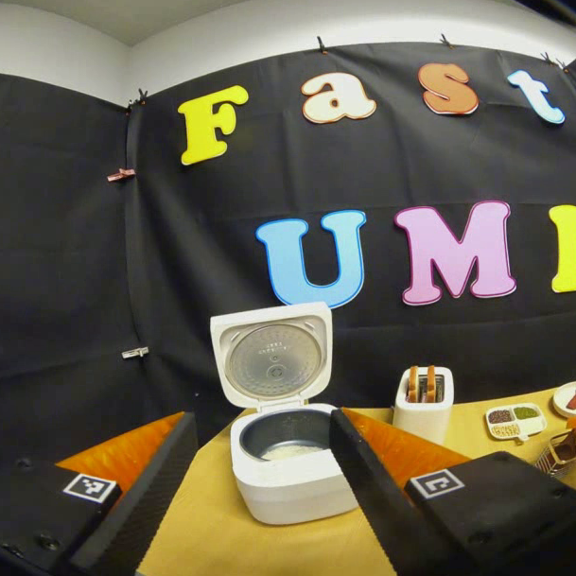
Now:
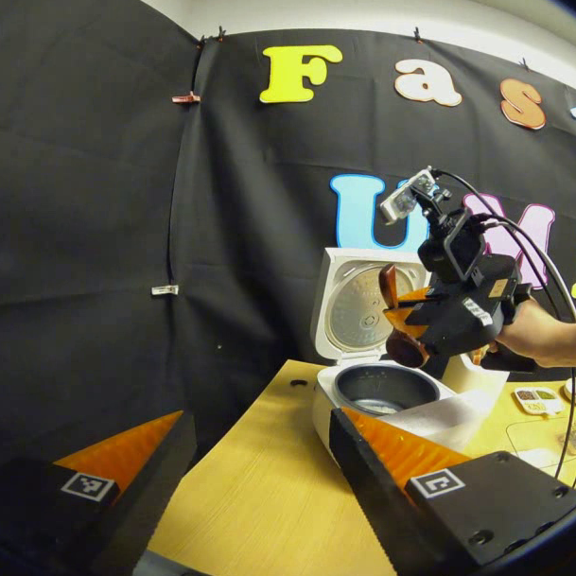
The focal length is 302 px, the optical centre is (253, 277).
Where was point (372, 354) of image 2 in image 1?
[293, 399]
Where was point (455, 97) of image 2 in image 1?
[368, 106]
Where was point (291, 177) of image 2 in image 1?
[223, 235]
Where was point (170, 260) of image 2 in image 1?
[137, 326]
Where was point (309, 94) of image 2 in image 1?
[223, 146]
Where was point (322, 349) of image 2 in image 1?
[237, 401]
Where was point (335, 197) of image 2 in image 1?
[263, 247]
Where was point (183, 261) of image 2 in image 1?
[149, 326]
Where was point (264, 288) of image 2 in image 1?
hidden
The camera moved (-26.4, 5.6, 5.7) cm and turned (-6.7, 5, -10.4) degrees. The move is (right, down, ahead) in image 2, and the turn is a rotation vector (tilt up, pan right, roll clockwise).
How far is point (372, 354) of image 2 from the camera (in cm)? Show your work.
Same point in image 1: (293, 399)
Lens distortion: too large to triangulate
Estimated depth ≈ 59.5 cm
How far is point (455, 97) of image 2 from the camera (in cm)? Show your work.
Same point in image 1: (368, 106)
Lens distortion: too large to triangulate
Estimated depth ≈ 67.5 cm
